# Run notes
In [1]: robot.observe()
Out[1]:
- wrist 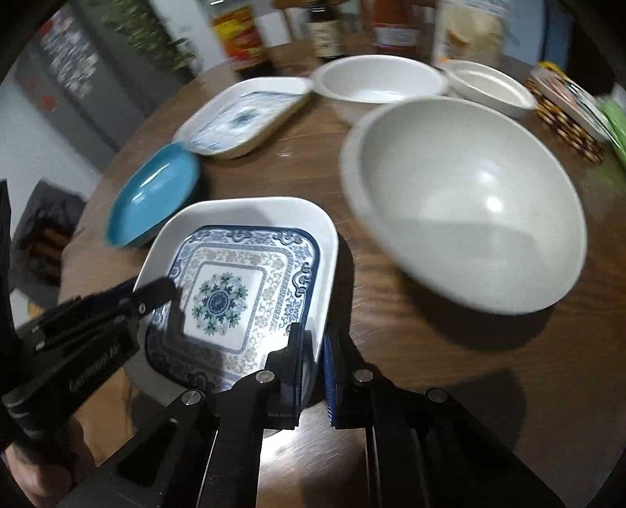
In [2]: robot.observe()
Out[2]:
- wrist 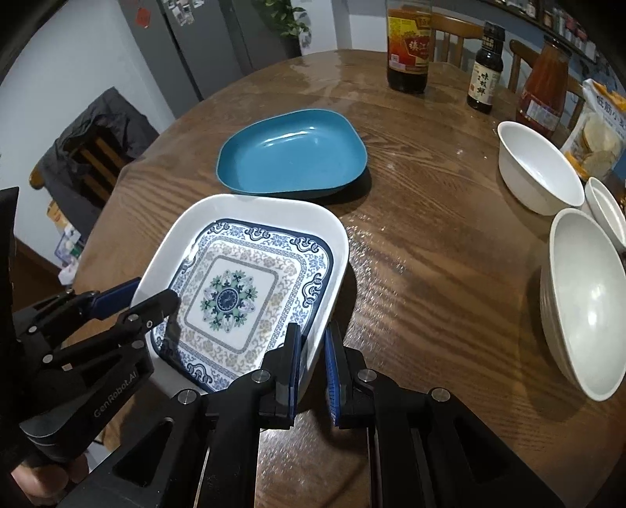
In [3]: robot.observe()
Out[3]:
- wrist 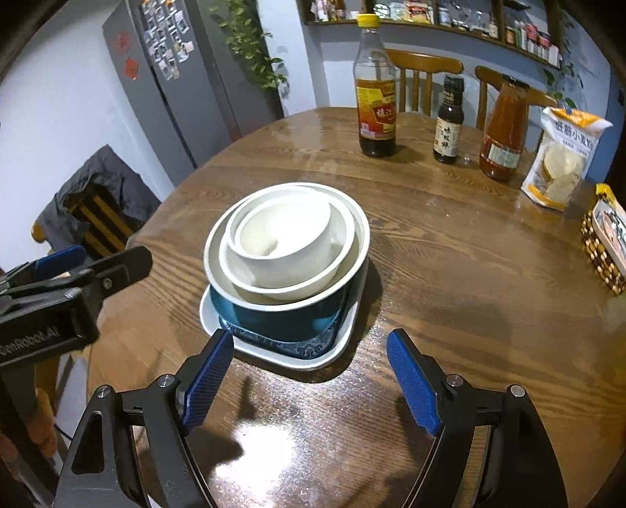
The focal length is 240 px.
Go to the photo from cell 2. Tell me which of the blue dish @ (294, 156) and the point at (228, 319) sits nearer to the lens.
The point at (228, 319)
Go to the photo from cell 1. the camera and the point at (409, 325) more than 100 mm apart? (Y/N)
Y
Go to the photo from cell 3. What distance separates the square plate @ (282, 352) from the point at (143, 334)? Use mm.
About 193 mm
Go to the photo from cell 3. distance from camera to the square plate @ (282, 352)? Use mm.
About 193 mm
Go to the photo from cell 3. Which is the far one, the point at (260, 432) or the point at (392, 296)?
The point at (392, 296)
